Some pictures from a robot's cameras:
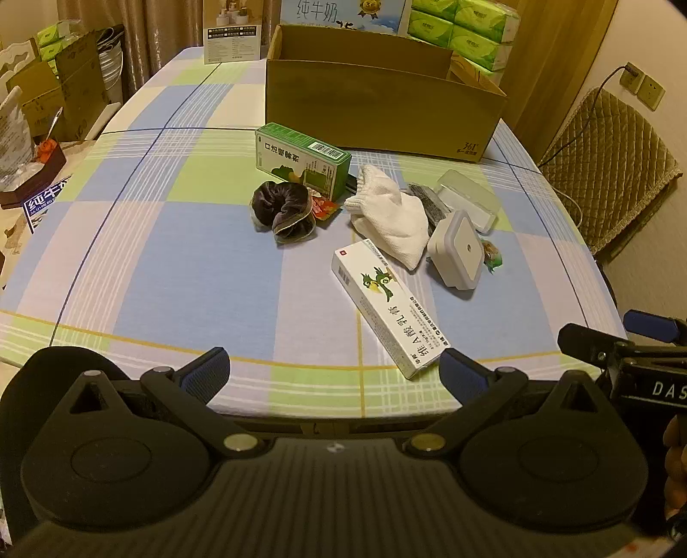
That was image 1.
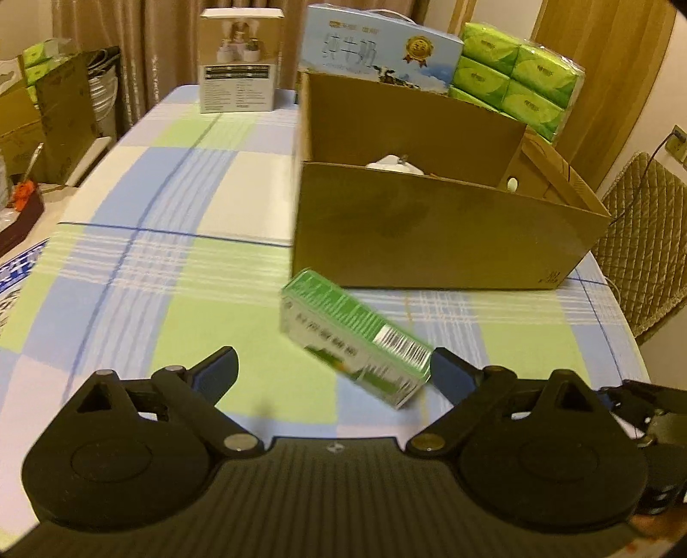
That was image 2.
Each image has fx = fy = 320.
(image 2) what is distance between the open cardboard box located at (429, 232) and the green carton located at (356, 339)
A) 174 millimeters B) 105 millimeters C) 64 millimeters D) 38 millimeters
B)
